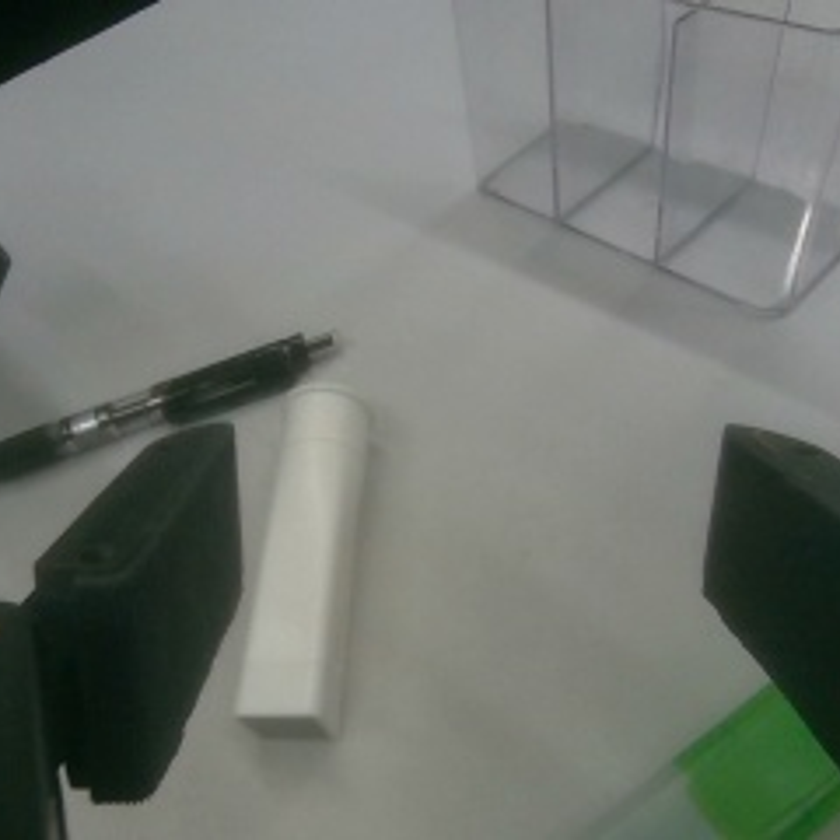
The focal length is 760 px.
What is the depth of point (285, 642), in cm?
16.8
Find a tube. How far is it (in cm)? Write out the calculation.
Position in the image: (302, 547)
Edges: (264, 550), (354, 563)
Apparent size = √((354 - 264)² + (563 - 550)²) = 91 px
Physical size ≈ 2.2 cm
Distance = focal length × physical size / apparent size = 760 × 2.2 / 91 = 18.4 cm
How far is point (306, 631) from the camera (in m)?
0.168
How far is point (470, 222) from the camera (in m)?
0.285
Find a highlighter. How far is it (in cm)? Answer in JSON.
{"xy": [729, 782], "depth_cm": 14.2}
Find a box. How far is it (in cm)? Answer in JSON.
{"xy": [694, 145], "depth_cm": 20.8}
